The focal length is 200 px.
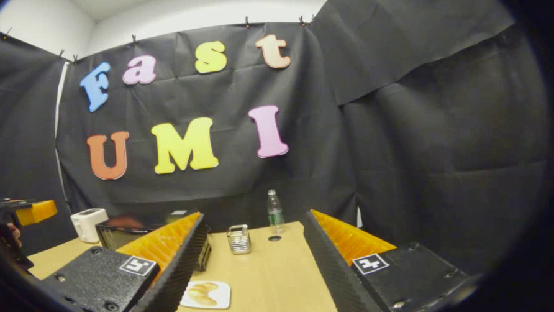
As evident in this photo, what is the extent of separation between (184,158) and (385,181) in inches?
40.87

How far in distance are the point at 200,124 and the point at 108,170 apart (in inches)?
26.21

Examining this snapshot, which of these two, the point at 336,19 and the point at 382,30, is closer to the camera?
the point at 382,30

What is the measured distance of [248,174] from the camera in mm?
1024

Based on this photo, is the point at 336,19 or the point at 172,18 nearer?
the point at 336,19

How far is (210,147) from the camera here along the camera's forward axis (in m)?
1.024

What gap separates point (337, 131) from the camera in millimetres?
1126

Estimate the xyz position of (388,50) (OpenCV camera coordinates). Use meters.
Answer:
(0.519, -0.503, 0.673)

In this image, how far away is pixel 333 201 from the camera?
43.18 inches

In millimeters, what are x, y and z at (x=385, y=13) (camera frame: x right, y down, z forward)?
(531, -690, 578)

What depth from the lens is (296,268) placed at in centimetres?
53.5

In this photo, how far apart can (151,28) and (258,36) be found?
39.02 inches

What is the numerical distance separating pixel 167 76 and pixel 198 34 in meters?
0.426

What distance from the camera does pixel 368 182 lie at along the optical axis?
0.998 meters

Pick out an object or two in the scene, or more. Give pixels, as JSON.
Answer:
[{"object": "white plate", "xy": [220, 301]}]

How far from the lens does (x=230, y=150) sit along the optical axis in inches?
40.69

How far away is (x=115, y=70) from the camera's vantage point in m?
0.921

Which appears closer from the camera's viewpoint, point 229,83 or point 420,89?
point 420,89
